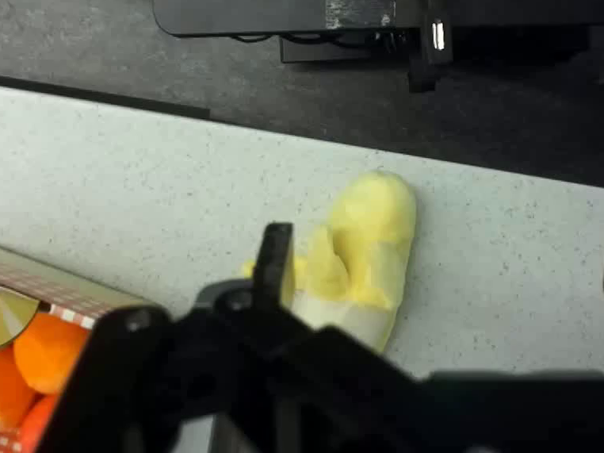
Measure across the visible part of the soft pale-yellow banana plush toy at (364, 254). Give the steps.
Real size ~ 5.6 cm
Edge pixels: (311, 236), (405, 269)
Apparent size = sqrt((405 - 311)**2 + (269 - 236)**2) = 100 px
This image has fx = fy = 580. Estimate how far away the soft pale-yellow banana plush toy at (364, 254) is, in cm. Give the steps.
Distance = focal length * real size / apparent size = 580 * 5.6 / 100 = 32.5 cm
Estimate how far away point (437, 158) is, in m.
1.313
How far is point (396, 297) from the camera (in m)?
0.326
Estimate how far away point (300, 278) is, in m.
0.343
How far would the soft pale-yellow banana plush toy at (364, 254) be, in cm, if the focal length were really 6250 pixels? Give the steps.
Distance = focal length * real size / apparent size = 6250 * 5.6 / 100 = 350.0 cm
